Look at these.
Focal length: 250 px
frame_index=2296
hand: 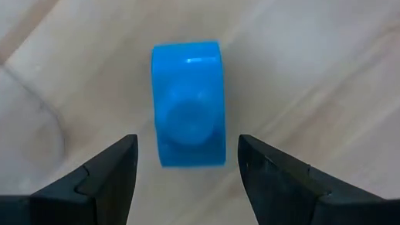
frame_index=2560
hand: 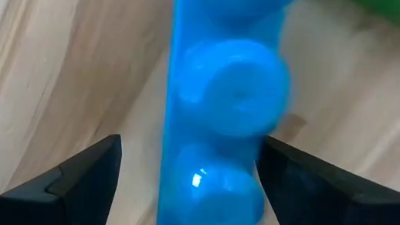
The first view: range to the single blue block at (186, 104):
9.5 centimeters
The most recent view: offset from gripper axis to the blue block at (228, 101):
Right by 0.8 centimeters, up by 3.0 centimeters
